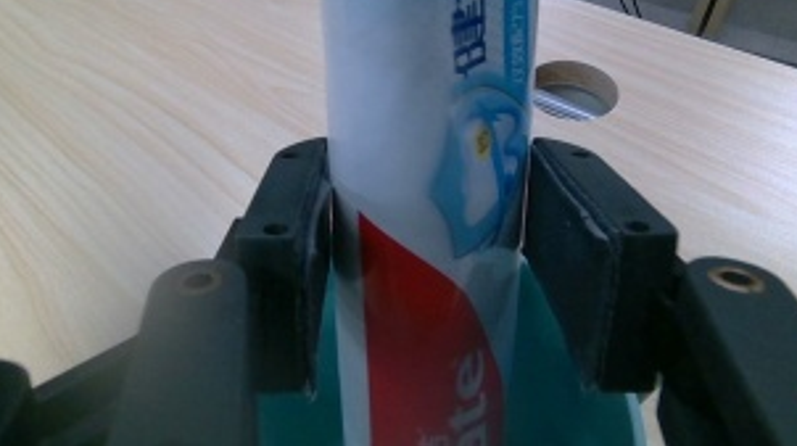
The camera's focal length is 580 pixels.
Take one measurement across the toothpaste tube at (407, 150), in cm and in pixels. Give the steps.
Physical span ≈ 3.0 cm
Edges: (331, 150), (526, 150)
Span in the image = 526 − 331 = 195 px
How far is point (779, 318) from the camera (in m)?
0.061
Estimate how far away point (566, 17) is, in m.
0.362
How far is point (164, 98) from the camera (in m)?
0.333
